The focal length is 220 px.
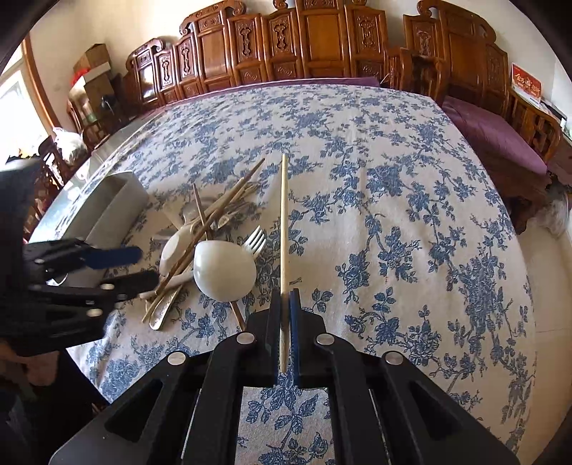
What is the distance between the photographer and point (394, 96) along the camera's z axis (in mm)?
433

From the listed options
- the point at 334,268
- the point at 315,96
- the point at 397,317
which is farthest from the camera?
the point at 315,96

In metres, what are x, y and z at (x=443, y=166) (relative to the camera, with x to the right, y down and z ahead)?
(0.233, -0.110, 0.249)

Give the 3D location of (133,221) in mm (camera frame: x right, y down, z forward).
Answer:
(-229, -30, 278)

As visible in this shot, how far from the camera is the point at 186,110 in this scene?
0.591 meters

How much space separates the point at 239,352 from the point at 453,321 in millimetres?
177

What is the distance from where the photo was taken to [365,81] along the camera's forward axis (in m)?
0.830

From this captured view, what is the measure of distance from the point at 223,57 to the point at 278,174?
135.7 cm

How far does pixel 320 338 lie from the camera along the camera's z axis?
0.075 metres

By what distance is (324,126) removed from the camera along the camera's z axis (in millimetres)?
346

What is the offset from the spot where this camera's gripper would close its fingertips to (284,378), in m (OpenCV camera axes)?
(-0.001, 0.065, 0.012)

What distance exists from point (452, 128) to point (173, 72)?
1744 mm

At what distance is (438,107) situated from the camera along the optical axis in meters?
0.392

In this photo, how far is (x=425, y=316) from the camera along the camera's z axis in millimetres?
148

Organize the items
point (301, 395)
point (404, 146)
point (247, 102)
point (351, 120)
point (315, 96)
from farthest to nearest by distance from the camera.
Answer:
point (247, 102)
point (315, 96)
point (351, 120)
point (404, 146)
point (301, 395)

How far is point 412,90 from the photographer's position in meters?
0.506

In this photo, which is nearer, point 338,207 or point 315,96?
point 338,207

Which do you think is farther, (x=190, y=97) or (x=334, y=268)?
(x=190, y=97)

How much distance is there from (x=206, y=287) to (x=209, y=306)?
0.024 m

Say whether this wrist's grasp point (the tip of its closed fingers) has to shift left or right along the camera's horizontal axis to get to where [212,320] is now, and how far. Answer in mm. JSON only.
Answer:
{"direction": "left", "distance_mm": 64}

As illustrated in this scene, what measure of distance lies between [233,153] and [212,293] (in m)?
0.246

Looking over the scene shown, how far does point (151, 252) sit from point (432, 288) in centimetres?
30.5

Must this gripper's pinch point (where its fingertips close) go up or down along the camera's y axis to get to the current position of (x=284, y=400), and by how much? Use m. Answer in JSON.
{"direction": "down", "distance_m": 0.080}

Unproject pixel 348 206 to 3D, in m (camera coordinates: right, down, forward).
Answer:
(0.068, -0.037, 0.228)

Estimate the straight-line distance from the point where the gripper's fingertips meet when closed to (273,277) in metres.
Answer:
0.065

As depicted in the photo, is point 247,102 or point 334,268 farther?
point 247,102

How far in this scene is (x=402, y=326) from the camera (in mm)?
148
